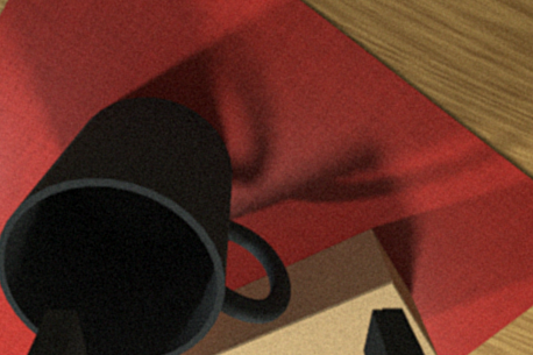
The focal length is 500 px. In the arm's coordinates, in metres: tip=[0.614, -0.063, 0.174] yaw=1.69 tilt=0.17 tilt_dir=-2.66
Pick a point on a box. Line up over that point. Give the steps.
Box: at (301, 336)
Going straight down, the gripper lands at: (237, 110)
Gap right in the picture ≈ 0.034 m
Gap up in the picture ≈ -0.106 m
Picture right, in the arm's axes = (cos(yaw), sin(yaw)) = (cos(1.69), sin(1.69)) = (-0.119, 0.993)
Picture up, in the arm's axes = (-sin(yaw), cos(yaw)) = (-0.993, -0.119)
Move = gap right × picture right + gap up × picture up = 0.034 × (-0.119, 0.993) + (-0.106) × (-0.993, -0.119) = (0.101, 0.046) m
New position = tip + move = (0.614, -0.063) + (0.101, 0.046) = (0.715, -0.017) m
Distance to move = √(0.101² + 0.046²) = 0.111 m
Already lined up (within 0.02 m)? 0.111 ≥ 0.02, so no
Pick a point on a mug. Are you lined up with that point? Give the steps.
Mug: at (135, 239)
Going straight down, the gripper lands at: (237, 110)
Gap right in the picture ≈ -0.059 m
Gap up in the picture ≈ -0.079 m
Picture right, in the arm's axes = (cos(yaw), sin(yaw)) = (cos(1.69), sin(1.69)) = (-0.119, 0.993)
Picture up, in the arm's axes = (-sin(yaw), cos(yaw)) = (-0.993, -0.119)
Move = gap right × picture right + gap up × picture up = -0.059 × (-0.119, 0.993) + (-0.079) × (-0.993, -0.119) = (0.085, -0.049) m
New position = tip + move = (0.614, -0.063) + (0.085, -0.049) = (0.699, -0.112) m
Distance to move = √(0.085² + (-0.049)²) = 0.098 m
Lined up (within 0.02 m)? 0.098 ≥ 0.02, so no
